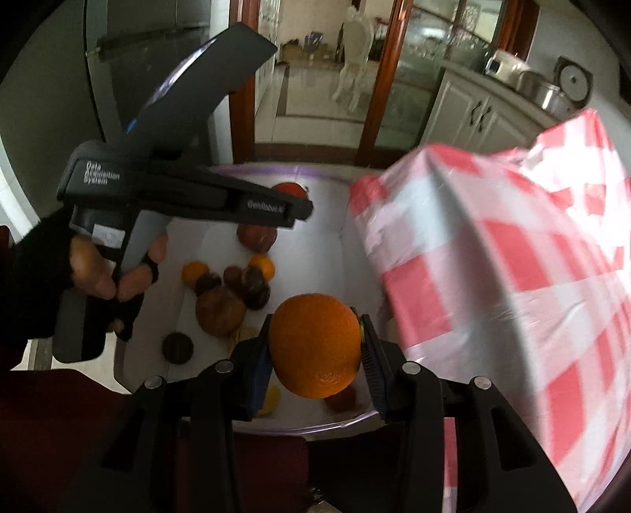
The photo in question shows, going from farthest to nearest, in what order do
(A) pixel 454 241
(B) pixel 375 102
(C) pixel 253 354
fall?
(B) pixel 375 102 > (A) pixel 454 241 > (C) pixel 253 354

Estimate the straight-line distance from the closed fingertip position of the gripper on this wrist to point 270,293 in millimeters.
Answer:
215

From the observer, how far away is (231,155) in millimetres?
1238

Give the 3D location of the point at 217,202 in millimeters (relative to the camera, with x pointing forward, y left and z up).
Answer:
(94, 42, 25)

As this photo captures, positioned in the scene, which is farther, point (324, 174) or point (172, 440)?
point (324, 174)

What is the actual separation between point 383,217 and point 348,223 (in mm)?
186

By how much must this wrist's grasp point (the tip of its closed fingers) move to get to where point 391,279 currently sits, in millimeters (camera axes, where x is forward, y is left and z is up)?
(33, -51, 24)

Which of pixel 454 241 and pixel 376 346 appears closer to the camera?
pixel 376 346

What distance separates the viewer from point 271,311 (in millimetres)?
318

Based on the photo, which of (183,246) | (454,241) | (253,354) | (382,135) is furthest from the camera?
(382,135)

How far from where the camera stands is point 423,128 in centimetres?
121.5

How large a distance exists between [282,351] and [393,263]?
0.356 ft

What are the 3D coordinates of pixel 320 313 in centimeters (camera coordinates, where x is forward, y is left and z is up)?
(9.0, -0.1, -1.9)

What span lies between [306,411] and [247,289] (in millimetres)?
164

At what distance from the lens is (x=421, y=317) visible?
146 millimetres

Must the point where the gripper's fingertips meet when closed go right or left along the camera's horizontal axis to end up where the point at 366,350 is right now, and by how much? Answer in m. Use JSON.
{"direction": "right", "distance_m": 0.019}

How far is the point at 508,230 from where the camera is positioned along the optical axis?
13.7cm

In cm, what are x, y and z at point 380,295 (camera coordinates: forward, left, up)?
(22.8, -6.1, -3.2)

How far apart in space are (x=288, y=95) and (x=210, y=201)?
2681 mm

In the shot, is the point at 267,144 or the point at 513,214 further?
the point at 267,144

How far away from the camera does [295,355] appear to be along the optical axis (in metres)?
0.084

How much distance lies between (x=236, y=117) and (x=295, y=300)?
4.396 ft

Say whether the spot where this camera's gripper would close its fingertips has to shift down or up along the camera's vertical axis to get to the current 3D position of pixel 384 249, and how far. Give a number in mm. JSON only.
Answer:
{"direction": "up", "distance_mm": 46}

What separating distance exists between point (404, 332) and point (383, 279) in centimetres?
4.0

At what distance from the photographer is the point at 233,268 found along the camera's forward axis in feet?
1.060

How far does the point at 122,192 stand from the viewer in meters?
0.067

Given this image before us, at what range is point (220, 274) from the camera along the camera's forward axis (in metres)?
0.339
